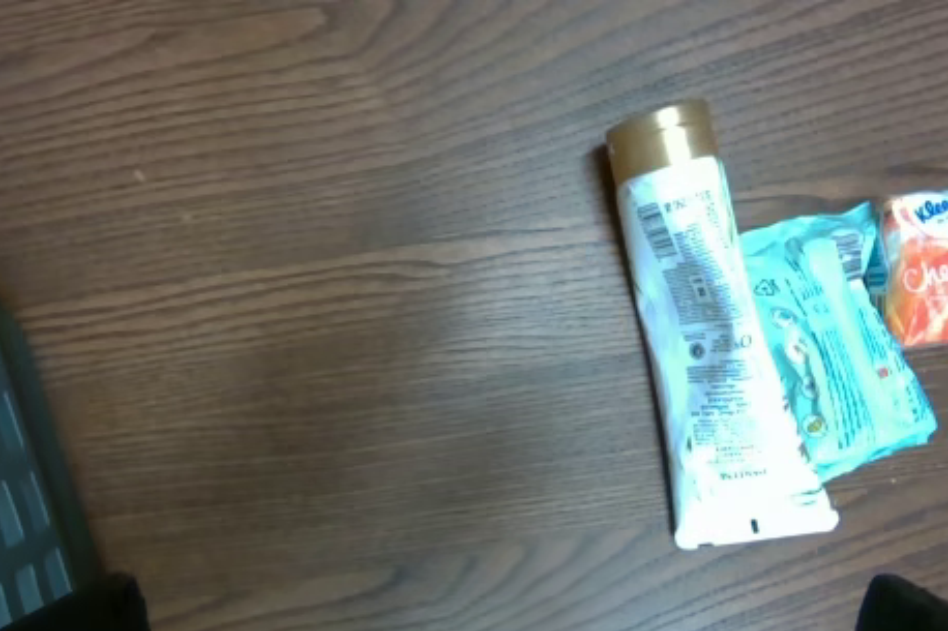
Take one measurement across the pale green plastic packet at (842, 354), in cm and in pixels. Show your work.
Real size ≈ 12.2 cm
Opposite edges: (802, 217), (873, 458)
Apparent size = √((873 - 802)² + (458 - 217)²) = 251 px
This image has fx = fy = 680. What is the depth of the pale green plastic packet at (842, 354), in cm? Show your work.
Distance = focal length · real size / apparent size = 680 · 12.2 / 251 = 33.1 cm
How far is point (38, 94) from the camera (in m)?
0.327
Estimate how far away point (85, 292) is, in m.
0.335
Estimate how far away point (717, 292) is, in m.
0.294
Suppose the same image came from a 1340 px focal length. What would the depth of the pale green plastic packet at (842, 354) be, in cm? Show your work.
Distance = focal length · real size / apparent size = 1340 · 12.2 / 251 = 65.1 cm
